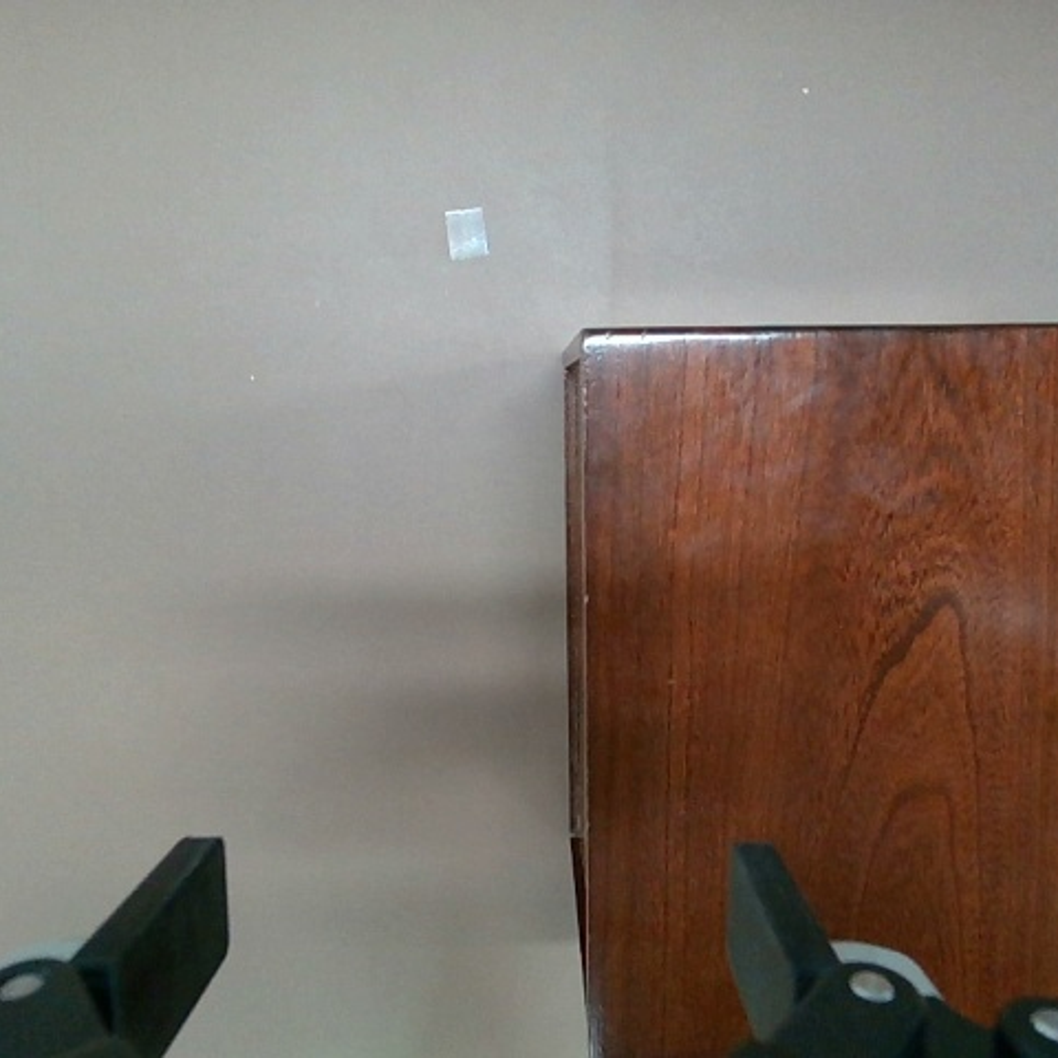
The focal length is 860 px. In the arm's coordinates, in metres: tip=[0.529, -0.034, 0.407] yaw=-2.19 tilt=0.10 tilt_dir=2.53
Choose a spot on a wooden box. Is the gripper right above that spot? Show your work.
Wooden box: at (882, 662)
Spot straight below the gripper: (518, 513)
Gap right in the image ≈ 0.163 m
Gap up in the image ≈ -0.034 m
Image right, in the arm's axes = (cos(yaw), sin(yaw)) = (cos(-2.19), sin(-2.19)) = (-0.580, -0.814)
Image up, in the arm's axes = (-sin(yaw), cos(yaw)) = (0.814, -0.580)
Move = gap right × image right + gap up × image up = 0.163 × (-0.580, -0.814) + (-0.034) × (0.814, -0.580) = (-0.122, -0.113) m
Target = tip + move = (0.529, -0.034) + (-0.122, -0.113) = (0.407, -0.147) m
Distance to move = √((-0.122)² + (-0.113)²) = 0.166 m
Lined up (within 0.02 m)? 0.166 ≥ 0.02, so no
